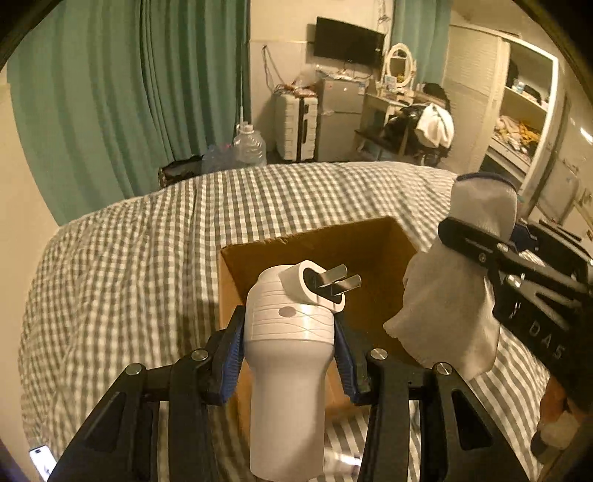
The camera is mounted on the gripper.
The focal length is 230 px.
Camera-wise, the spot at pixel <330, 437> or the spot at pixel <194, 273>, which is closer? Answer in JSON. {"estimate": "spot at pixel <330, 437>"}
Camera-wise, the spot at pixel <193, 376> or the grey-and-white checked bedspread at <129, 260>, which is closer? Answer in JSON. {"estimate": "spot at pixel <193, 376>"}
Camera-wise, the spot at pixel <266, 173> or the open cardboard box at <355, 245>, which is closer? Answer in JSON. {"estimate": "open cardboard box at <355, 245>"}
